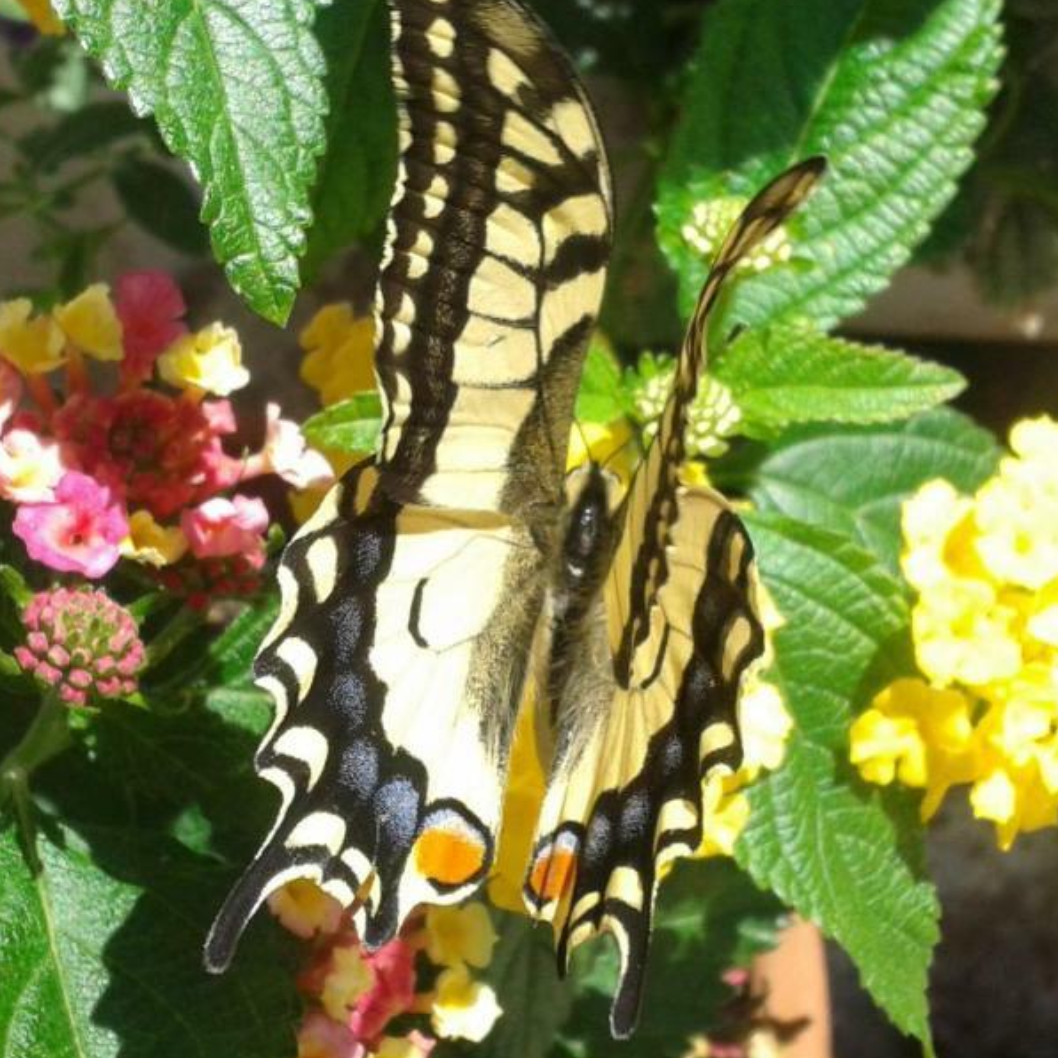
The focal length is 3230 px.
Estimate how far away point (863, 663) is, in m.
0.236
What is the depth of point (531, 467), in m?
0.237
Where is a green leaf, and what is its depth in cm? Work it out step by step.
Pixel: (813, 780)
Endpoints: (801, 524), (925, 1048)
Apparent size = √((925 - 801)² + (1048 - 524)²) = 538 px
Physical size ≈ 3.9 cm
Depth = focal length × physical size / apparent size = 3230 × 3.9 / 538 = 23.4 cm
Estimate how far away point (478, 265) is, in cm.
22.6
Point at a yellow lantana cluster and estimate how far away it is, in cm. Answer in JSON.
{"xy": [1044, 643], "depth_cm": 22.9}
